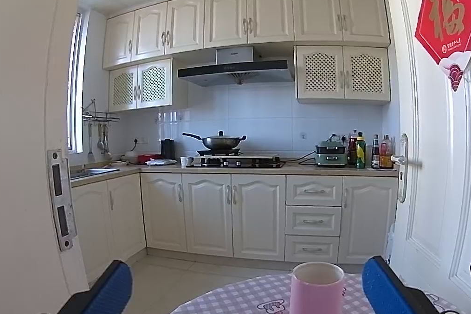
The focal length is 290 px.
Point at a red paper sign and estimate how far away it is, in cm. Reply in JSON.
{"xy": [454, 9], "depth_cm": 49.3}
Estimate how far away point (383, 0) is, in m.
1.765
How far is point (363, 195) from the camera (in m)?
1.891
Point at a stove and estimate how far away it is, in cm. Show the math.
Pixel: (229, 160)
Opposite edges: (195, 158), (282, 161)
Size in pixels = sqrt((282 - 195)^2 + (161 - 158)^2) = 87 px
Physical size: about 69.9 cm
Depth = focal length * physical size / size in pixels = 290 * 69.9 / 87 = 233.0 cm
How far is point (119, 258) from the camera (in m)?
1.999
